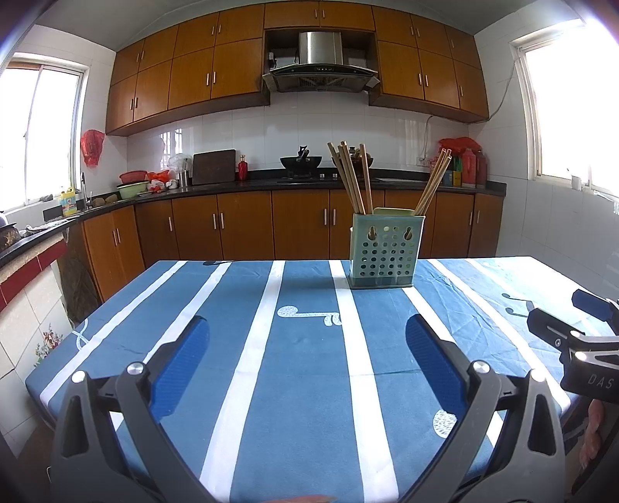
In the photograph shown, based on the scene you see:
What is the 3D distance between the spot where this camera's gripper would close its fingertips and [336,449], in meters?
0.134

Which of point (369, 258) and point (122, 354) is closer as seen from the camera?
point (122, 354)

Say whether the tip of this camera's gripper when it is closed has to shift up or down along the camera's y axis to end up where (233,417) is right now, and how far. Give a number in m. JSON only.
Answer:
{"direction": "down", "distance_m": 0.121}

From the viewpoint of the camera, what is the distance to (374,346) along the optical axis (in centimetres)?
27.6

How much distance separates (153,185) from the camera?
1.746m

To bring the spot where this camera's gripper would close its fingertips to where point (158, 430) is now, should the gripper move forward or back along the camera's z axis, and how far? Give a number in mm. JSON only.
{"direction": "back", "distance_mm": 90}

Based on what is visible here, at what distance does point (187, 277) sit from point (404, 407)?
0.465 m

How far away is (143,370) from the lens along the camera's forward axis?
6.2 cm

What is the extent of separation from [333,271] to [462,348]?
30.3cm

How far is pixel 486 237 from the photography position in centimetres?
156.1

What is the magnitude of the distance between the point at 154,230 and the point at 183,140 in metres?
0.935

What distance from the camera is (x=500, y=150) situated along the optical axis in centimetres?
138.7

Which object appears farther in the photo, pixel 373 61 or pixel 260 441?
pixel 373 61

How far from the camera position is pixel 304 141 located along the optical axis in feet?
6.104

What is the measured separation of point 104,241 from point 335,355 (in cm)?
162.4

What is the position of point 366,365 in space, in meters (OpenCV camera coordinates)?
(0.067, 0.130, 0.247)

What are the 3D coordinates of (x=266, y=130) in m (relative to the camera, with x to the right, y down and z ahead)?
(-0.361, -1.038, 1.826)

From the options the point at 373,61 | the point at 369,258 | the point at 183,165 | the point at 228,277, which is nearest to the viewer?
the point at 369,258

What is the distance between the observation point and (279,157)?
1901 millimetres

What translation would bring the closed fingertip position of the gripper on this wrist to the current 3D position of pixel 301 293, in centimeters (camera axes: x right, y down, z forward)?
(-1.1, 3.7, 28.4)

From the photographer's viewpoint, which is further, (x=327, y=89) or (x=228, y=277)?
(x=327, y=89)

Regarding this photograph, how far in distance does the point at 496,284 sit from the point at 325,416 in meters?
0.467

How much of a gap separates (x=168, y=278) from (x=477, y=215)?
1963mm

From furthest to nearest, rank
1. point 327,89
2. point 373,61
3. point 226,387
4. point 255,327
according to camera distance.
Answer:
point 327,89 → point 373,61 → point 255,327 → point 226,387

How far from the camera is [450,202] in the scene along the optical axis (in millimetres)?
1480

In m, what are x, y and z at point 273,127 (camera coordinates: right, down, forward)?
(-0.301, -1.065, 1.818)

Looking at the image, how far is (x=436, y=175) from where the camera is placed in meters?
0.343
